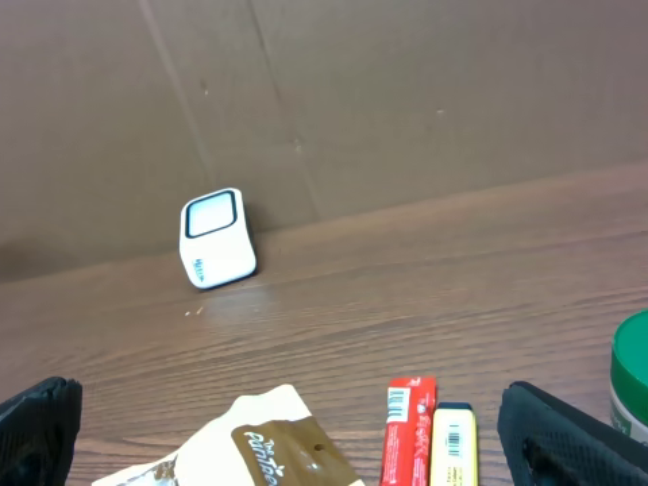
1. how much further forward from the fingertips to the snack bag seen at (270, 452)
12.9 cm more.
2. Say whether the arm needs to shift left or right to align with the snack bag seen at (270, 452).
Left for the snack bag seen at (270, 452).
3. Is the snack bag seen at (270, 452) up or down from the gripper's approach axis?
The gripper should go down.
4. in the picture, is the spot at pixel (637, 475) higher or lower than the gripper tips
The spot at pixel (637, 475) is lower in the picture.
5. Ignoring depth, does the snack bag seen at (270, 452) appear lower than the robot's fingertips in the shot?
Yes.
